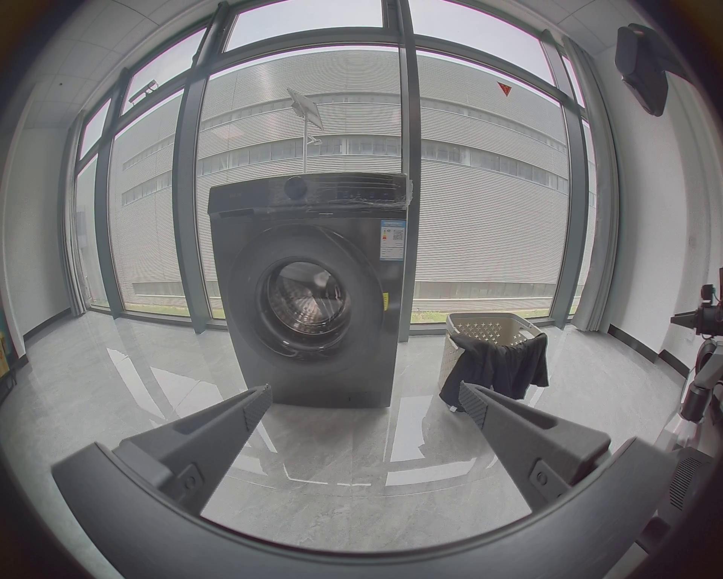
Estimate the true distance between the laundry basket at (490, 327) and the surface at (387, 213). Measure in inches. Best guess: 28.1 in.
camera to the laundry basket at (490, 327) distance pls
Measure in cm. Approximately 79.4 cm.
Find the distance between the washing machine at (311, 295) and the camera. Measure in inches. It's roughly 24.8 in from the lens.
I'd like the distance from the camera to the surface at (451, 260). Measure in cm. The camera is 119.5 cm from the surface at (451, 260).
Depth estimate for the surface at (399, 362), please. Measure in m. Somewhere near 1.011 m.
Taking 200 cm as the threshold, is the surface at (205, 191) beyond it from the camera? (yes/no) No.
